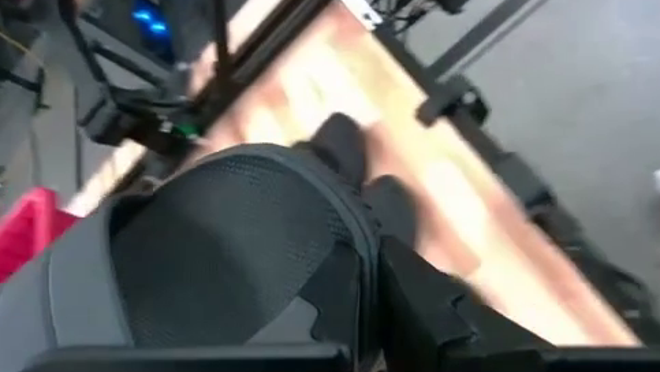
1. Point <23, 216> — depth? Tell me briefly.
The camera is 54.8 centimetres from point <23, 216>.
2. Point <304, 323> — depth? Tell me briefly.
The camera is 6.4 centimetres from point <304, 323>.
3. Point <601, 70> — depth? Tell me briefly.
The camera is 116.7 centimetres from point <601, 70>.
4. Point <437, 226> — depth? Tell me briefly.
The camera is 42.5 centimetres from point <437, 226>.
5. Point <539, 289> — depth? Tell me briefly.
The camera is 35.2 centimetres from point <539, 289>.
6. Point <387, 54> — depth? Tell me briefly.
The camera is 54.1 centimetres from point <387, 54>.
